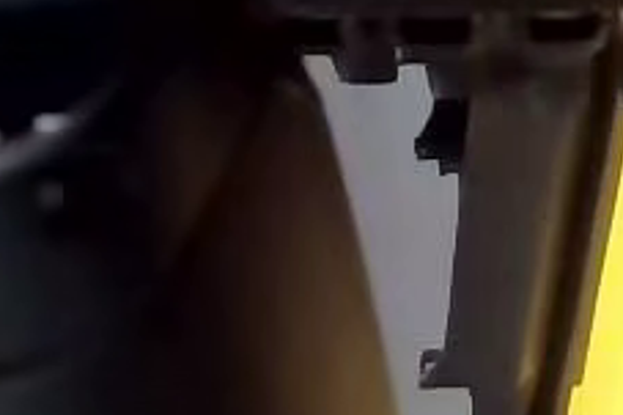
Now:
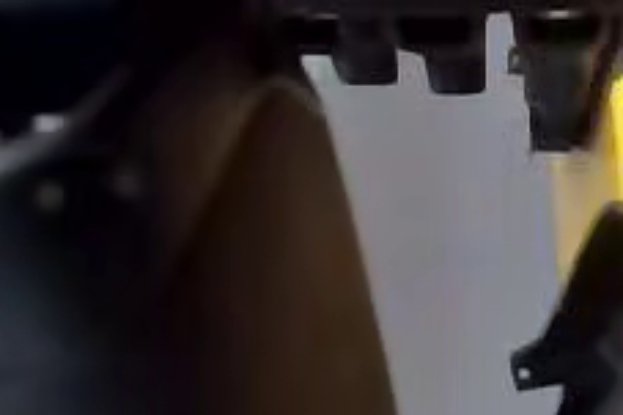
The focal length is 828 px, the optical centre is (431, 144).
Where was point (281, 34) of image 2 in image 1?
on the gripper
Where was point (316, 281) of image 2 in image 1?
on the gripper
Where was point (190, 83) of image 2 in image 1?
on the gripper
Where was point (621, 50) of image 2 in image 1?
on the gripper
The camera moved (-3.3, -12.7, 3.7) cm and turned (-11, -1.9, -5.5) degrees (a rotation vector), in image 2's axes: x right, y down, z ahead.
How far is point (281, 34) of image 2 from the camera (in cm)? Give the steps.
Match in image 1: it moves with the camera, so can't triangulate
Depth by eye: about 7.0 cm
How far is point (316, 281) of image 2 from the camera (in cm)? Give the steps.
Match in image 1: it moves with the camera, so can't triangulate
Depth by eye: about 6.8 cm
